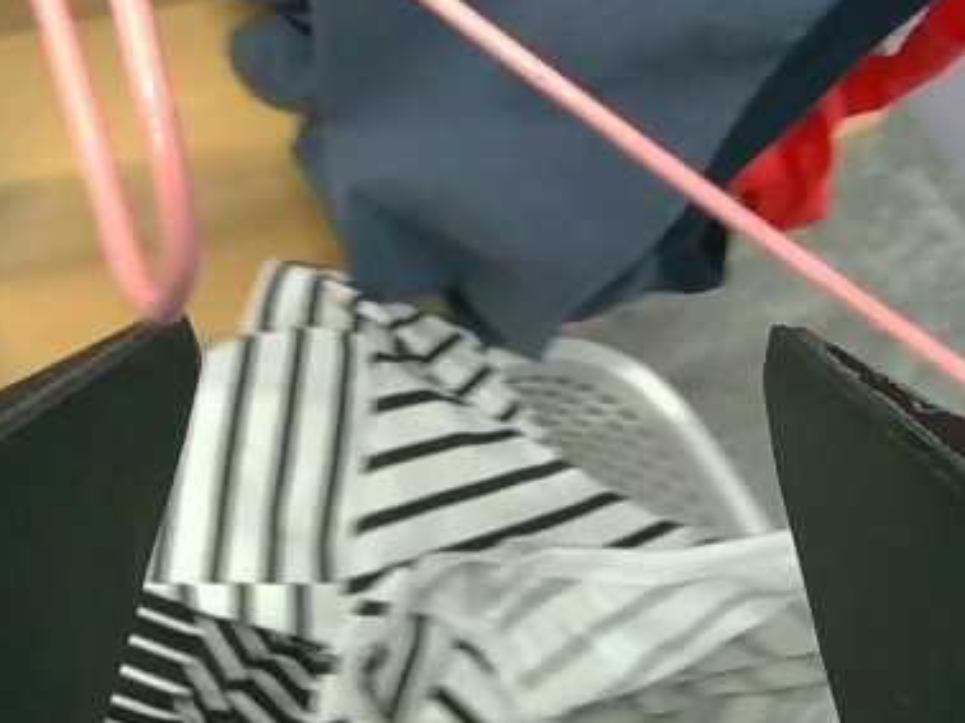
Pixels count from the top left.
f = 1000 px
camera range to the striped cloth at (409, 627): 0.310 m
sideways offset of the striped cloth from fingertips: left 0.028 m
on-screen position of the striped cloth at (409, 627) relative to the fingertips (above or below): below
